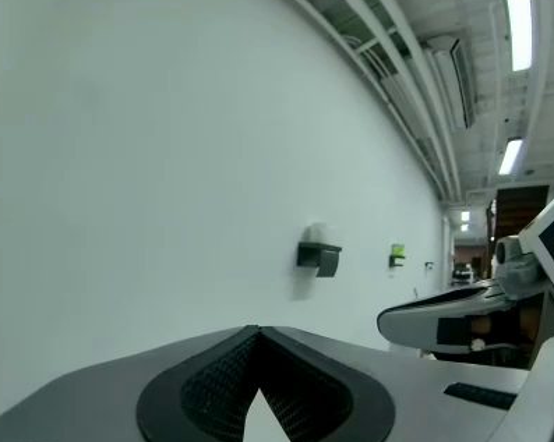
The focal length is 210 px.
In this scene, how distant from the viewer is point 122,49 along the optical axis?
0.41 metres

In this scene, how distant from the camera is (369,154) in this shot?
144.5 cm

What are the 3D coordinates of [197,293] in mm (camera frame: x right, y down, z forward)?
(-225, 209, 560)

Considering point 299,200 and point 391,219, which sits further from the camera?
point 391,219

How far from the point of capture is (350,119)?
128.6 centimetres

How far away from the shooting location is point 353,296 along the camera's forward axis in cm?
119.9

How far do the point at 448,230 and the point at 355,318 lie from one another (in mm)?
6076

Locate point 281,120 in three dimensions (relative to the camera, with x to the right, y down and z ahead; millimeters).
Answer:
(23, -415, 830)

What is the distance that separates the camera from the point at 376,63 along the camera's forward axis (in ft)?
4.75

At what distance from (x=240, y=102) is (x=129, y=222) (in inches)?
21.58

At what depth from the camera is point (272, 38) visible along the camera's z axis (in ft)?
2.72

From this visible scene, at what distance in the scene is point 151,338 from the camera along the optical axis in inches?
17.98

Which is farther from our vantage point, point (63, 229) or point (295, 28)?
point (295, 28)

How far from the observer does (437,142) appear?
228.5 cm

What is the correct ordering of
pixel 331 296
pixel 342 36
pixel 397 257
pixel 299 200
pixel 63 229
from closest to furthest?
1. pixel 63 229
2. pixel 299 200
3. pixel 331 296
4. pixel 342 36
5. pixel 397 257

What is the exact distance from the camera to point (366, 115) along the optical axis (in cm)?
149.1

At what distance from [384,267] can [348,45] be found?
1649mm

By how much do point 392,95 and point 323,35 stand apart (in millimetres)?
1025

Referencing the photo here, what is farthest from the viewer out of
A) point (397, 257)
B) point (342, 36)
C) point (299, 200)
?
point (397, 257)

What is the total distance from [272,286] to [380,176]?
4.250 feet

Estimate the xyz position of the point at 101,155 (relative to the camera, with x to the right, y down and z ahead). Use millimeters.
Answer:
(-415, -160, 395)

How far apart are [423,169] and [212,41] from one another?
3.61 metres

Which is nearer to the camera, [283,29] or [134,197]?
[134,197]
